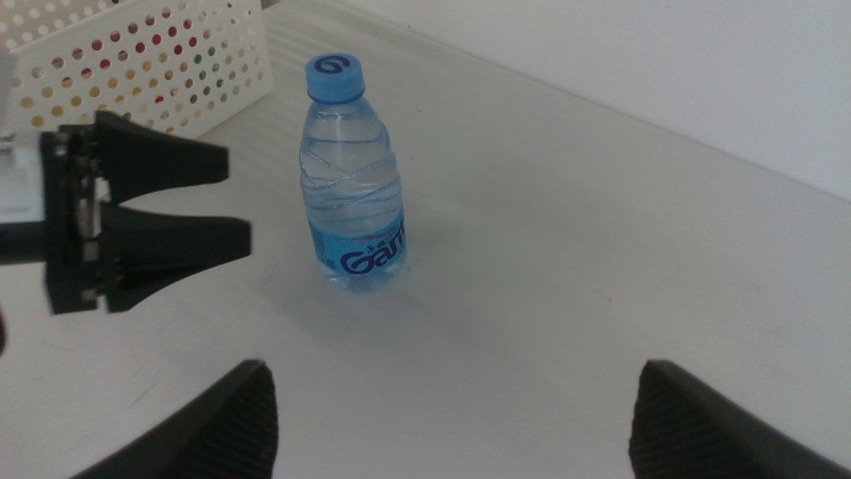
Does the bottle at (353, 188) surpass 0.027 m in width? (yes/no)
yes
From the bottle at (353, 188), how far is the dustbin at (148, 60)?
23.8 cm
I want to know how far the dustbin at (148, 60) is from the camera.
47.6 cm
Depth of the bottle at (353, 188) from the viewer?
35.8 cm
